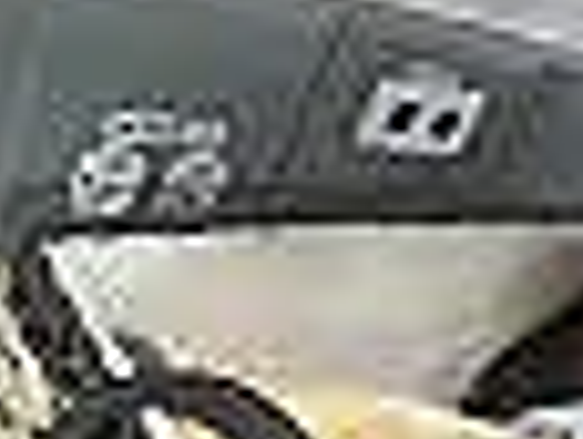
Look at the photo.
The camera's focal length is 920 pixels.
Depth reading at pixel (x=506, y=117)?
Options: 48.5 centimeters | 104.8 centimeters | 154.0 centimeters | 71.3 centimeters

48.5 centimeters

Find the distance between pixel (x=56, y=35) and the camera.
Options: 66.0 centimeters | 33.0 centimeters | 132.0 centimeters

33.0 centimeters

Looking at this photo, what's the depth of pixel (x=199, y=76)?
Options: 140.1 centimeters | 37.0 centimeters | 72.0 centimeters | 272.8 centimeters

37.0 centimeters

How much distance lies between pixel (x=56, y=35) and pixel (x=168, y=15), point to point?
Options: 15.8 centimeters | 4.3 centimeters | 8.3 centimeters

4.3 centimeters

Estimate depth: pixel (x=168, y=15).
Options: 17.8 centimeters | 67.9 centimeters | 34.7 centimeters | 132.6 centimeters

34.7 centimeters

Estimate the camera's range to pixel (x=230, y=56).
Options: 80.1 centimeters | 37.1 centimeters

37.1 centimeters

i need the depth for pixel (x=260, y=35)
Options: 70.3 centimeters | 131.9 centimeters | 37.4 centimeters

37.4 centimeters

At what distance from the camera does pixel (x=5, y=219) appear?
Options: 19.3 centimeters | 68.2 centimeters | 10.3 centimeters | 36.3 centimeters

36.3 centimeters

